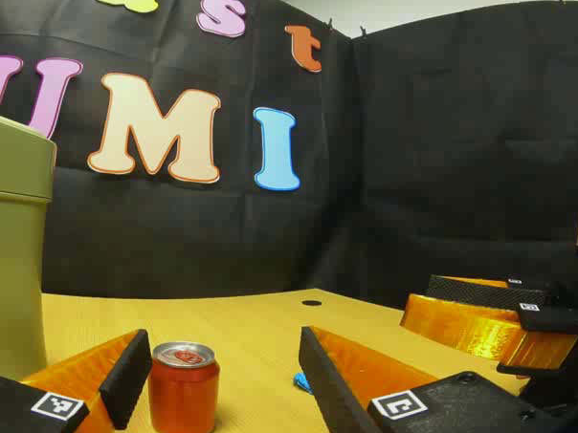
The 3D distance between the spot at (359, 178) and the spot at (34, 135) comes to 44.2 in.
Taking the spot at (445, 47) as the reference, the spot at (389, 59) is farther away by 6.9 in.
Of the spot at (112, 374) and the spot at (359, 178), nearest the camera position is the spot at (112, 374).
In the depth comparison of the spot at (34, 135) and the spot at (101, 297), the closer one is the spot at (34, 135).
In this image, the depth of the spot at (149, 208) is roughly 26.5 in.
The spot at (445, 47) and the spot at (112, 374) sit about 53.8 in from each other.
